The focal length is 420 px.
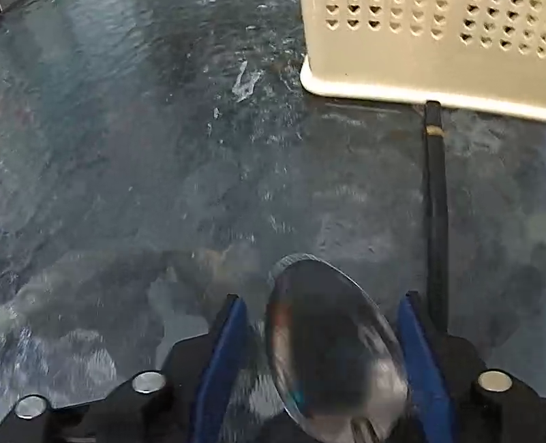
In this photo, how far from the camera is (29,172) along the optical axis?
19.2 cm

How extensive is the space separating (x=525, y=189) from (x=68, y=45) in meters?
0.310

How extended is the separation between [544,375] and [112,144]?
0.206 meters

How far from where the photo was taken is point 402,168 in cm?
16.4

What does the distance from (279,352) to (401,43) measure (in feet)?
0.435

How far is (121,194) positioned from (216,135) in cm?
5.1

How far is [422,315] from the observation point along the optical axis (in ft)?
0.346

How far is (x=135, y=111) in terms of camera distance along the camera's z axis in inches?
8.11

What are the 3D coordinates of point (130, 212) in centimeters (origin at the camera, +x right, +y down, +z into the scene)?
(-5.9, -0.3, 16.7)

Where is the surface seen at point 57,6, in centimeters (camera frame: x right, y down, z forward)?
(-21.4, -19.9, 32.5)

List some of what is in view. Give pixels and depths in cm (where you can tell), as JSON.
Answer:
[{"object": "spoon", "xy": [336, 350]}, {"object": "black chopstick", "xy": [435, 214], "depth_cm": 14.7}, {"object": "bench", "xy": [86, 118], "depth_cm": 20.9}]

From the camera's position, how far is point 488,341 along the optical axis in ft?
0.391

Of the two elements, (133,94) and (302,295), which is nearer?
(302,295)

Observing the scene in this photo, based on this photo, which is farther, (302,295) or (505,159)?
(505,159)

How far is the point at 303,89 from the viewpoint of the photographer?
0.199 m

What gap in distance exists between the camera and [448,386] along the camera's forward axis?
7.7cm

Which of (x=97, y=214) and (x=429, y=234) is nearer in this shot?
(x=429, y=234)

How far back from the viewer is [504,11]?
132 millimetres
